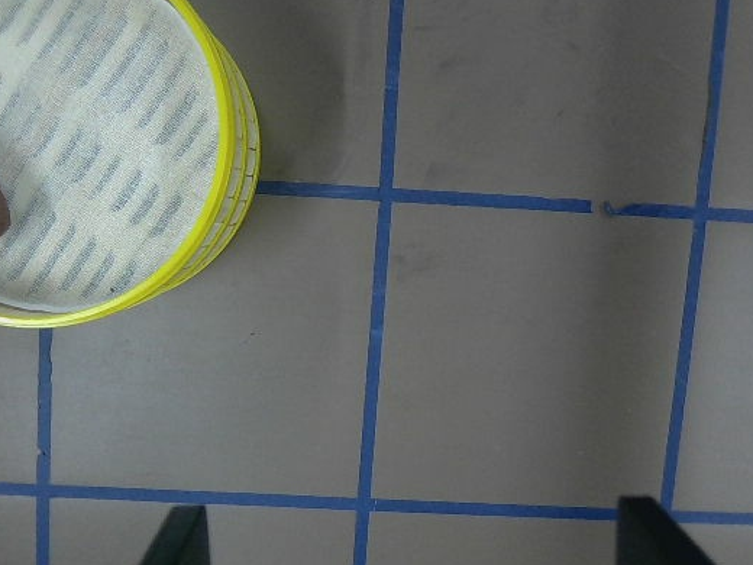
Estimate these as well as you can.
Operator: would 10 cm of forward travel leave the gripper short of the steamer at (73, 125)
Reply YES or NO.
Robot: YES
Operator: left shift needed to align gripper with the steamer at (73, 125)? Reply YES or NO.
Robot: YES
